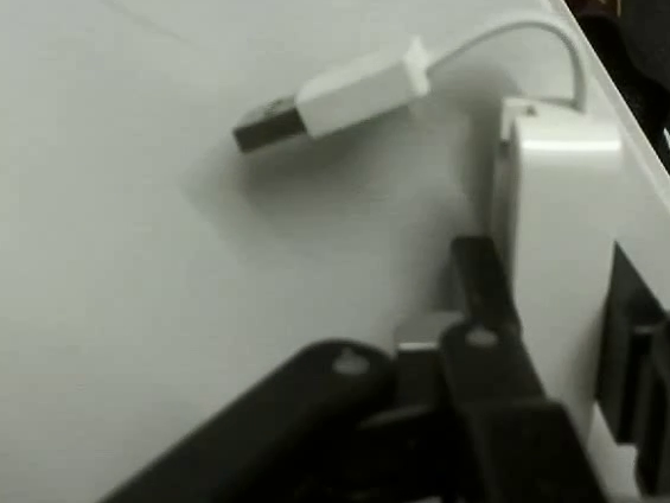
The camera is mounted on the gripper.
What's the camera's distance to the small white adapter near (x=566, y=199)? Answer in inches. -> 5.7 inches
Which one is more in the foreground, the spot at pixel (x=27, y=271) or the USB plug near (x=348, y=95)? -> the USB plug near (x=348, y=95)
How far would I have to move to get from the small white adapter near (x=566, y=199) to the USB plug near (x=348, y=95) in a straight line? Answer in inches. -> 1.6 inches
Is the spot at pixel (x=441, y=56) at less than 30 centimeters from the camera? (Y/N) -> Y
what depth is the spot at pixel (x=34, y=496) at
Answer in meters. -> 0.181 meters
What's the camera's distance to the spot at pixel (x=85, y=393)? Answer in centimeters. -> 17.8 centimeters
